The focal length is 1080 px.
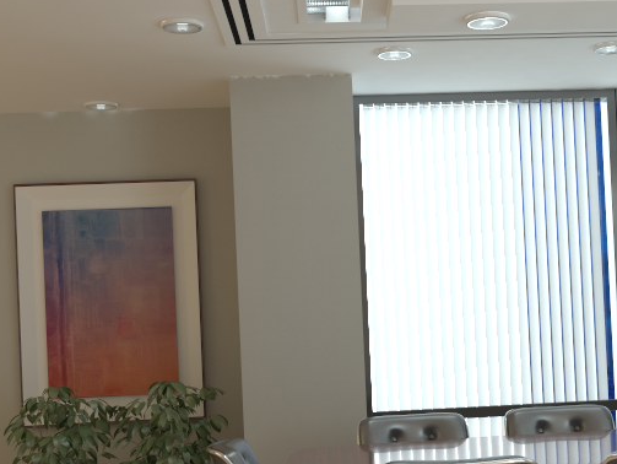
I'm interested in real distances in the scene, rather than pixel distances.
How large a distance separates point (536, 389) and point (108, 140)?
11.8 ft

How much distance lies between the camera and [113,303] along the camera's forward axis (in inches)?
313

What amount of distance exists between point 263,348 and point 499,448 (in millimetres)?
2215

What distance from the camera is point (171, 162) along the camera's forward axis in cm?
807

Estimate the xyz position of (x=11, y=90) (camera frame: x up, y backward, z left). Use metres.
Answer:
(0.92, -7.41, 1.93)

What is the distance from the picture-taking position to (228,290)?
7976 millimetres

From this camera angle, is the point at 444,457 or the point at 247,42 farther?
the point at 247,42

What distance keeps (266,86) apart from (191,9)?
1501 mm

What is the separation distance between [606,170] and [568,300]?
3.28ft

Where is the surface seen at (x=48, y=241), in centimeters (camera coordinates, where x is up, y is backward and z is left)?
(-8, -799, 185)

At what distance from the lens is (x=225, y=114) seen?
26.6 feet

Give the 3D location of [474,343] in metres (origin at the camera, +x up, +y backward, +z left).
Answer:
(-0.81, -7.78, -1.21)

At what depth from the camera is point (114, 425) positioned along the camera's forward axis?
7.35 m

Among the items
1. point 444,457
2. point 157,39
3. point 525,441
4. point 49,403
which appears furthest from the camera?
point 49,403

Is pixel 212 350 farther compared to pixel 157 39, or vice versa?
pixel 212 350

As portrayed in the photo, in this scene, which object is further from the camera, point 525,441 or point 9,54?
point 9,54

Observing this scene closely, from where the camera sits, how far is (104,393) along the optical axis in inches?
310

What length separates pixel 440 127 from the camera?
25.9 ft

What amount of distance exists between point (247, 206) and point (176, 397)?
1.67 m

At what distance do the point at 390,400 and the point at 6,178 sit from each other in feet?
10.5

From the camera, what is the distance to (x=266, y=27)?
607cm

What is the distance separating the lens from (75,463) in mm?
7096

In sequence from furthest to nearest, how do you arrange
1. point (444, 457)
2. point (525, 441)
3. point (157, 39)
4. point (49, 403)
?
point (49, 403), point (157, 39), point (525, 441), point (444, 457)
